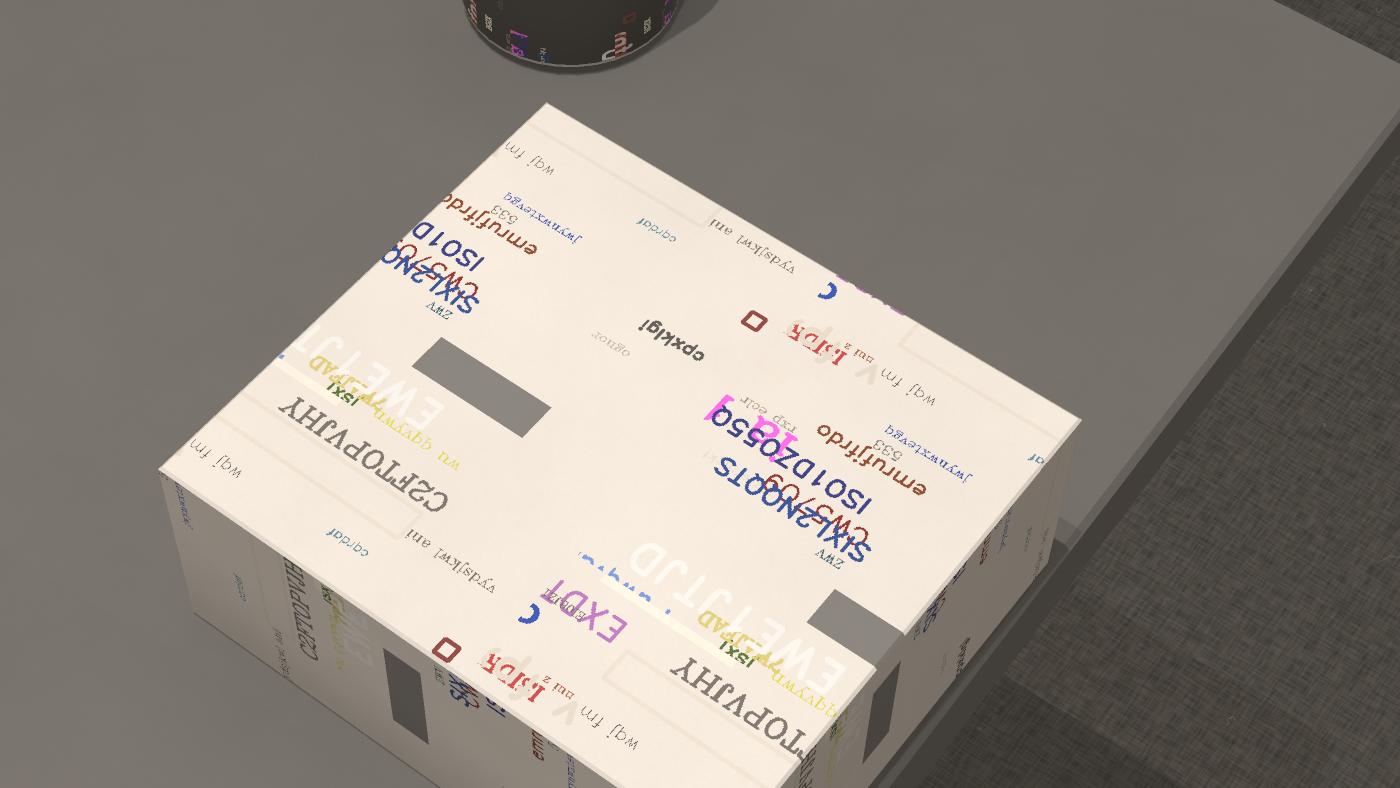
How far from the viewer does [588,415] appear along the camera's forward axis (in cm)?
64.7

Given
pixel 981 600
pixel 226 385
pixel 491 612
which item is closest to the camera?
pixel 491 612

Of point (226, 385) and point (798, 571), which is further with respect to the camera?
point (226, 385)

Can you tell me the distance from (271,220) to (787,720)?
0.815 ft

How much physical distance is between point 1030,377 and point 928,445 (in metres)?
0.10

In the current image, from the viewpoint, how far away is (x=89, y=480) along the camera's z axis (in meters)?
0.71

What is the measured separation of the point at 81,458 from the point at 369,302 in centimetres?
10.5

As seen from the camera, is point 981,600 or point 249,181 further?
point 249,181

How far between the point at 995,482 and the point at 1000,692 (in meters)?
0.95

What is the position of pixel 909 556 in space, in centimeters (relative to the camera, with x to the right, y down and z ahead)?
(4.9, 3.8, 62.6)

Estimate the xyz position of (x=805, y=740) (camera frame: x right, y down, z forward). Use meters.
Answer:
(0.023, 0.077, 0.598)

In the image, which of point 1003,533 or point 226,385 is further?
point 226,385

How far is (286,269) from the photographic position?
75.5 centimetres

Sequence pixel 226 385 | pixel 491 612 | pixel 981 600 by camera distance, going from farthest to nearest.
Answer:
pixel 226 385 → pixel 981 600 → pixel 491 612

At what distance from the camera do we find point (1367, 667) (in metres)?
1.59

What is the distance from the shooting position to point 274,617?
655 millimetres

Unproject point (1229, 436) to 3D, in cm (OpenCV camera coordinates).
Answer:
(32.9, 2.6, 168.1)

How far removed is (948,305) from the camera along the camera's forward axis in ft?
2.47

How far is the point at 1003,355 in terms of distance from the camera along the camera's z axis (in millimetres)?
744

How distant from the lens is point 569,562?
2.045 ft

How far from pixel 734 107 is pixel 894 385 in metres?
0.17

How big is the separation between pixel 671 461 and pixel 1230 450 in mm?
1088

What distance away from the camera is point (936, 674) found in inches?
26.10
